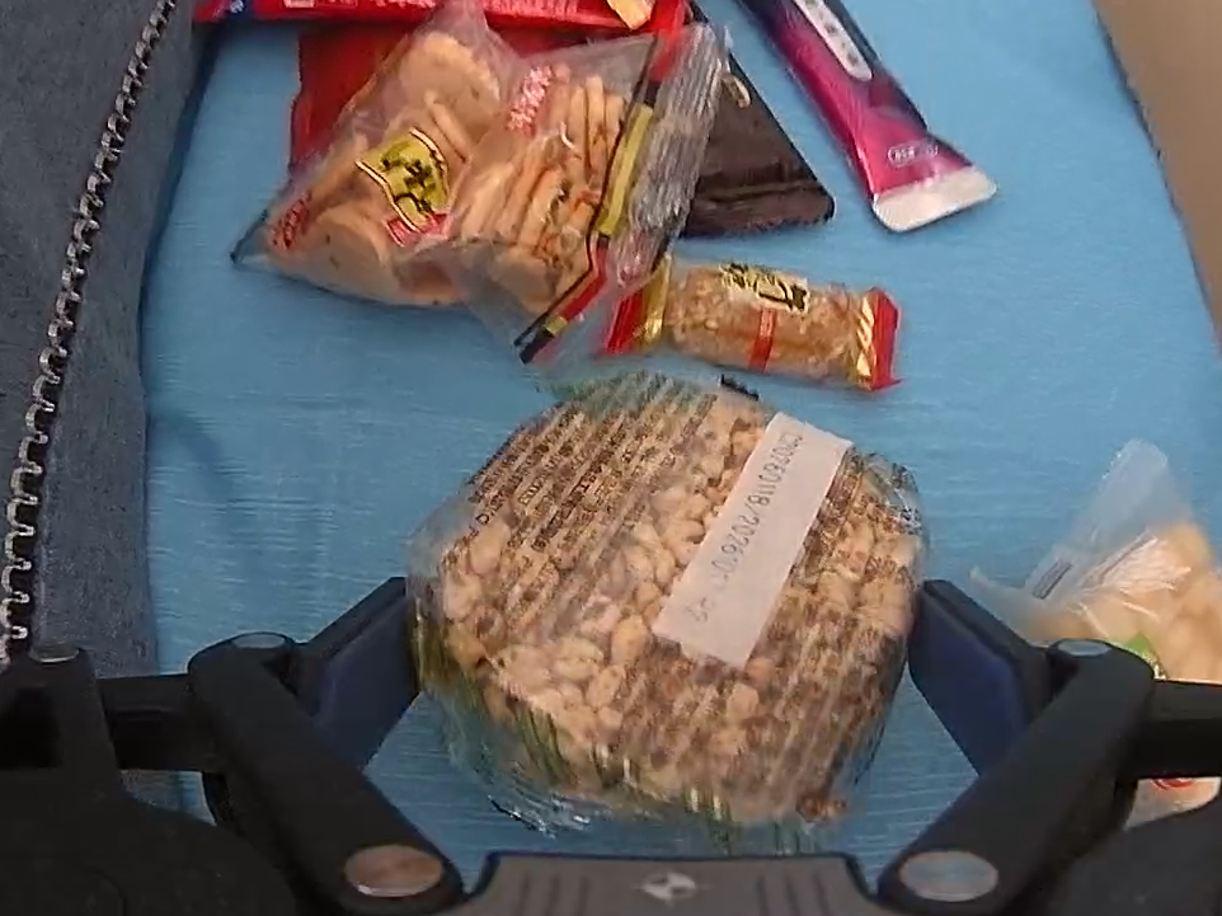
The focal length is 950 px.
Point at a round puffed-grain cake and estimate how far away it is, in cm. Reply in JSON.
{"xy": [672, 620], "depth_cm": 12.8}
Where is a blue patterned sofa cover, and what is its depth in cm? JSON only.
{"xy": [1021, 130], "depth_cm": 28.3}
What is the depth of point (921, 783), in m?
0.176
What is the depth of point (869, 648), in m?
0.129
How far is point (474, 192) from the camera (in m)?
0.179
